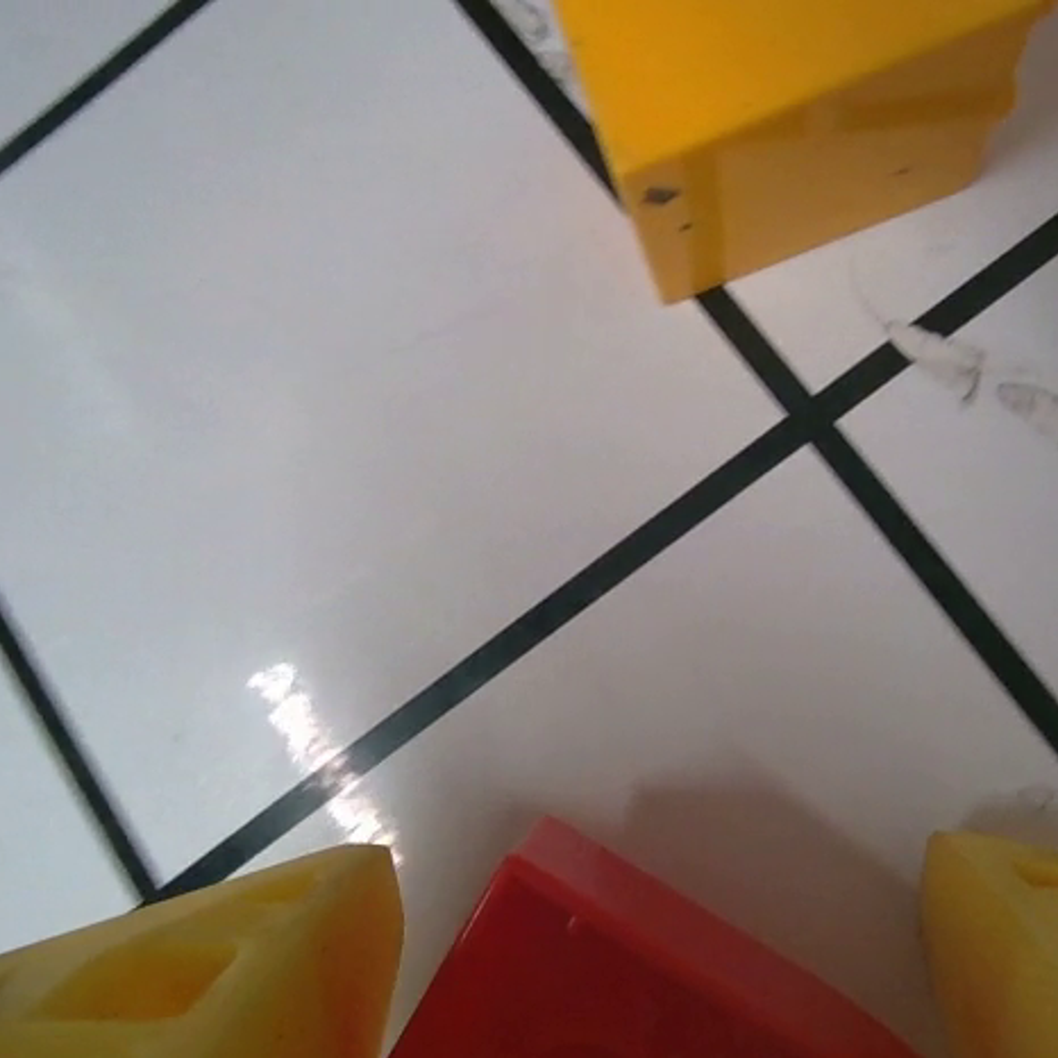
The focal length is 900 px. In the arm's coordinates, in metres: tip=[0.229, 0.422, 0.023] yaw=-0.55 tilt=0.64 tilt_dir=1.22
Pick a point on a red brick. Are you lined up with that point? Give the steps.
Red brick: at (636, 1000)
Going straight down, the gripper lands at: (654, 885)
Error right in the image ≈ 0.000 m
Error up in the image ≈ -0.008 m
Image right, in the arm's axes = (cos(yaw), sin(yaw)) = (cos(-0.55), sin(-0.55)) = (0.853, -0.523)
Image up, in the arm's axes = (-sin(yaw), cos(yaw)) = (0.523, 0.853)
Move = error right × image right + error up × image up = 0.000 × (0.853, -0.523) + (-0.008) × (0.523, 0.853) = (-0.004, -0.007) m
Target = tip + move = (0.229, 0.422) + (-0.004, -0.007) = (0.225, 0.415) m
Length of the move = √((-0.004)² + (-0.007)²) = 0.008 m
Lined up (within 0.02 m)? 0.008 < 0.02, so yes
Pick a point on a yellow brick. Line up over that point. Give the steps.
Yellow brick: at (807, 114)
Going straight down, the gripper lands at: (654, 885)
Error right in the image ≈ 0.020 m
Error up in the image ≈ 0.069 m
Image right, in the arm's axes = (cos(yaw), sin(yaw)) = (cos(-0.55), sin(-0.55)) = (0.853, -0.523)
Image up, in the arm's axes = (-sin(yaw), cos(yaw)) = (0.523, 0.853)
Move = error right × image right + error up × image up = 0.020 × (0.853, -0.523) + 0.069 × (0.523, 0.853) = (0.053, 0.048) m
Target = tip + move = (0.229, 0.422) + (0.053, 0.048) = (0.282, 0.470) m
Length of the move = √(0.053² + 0.048²) = 0.072 m
Lined up before the move (within 0.02 m)? 0.072 ≥ 0.02, so no
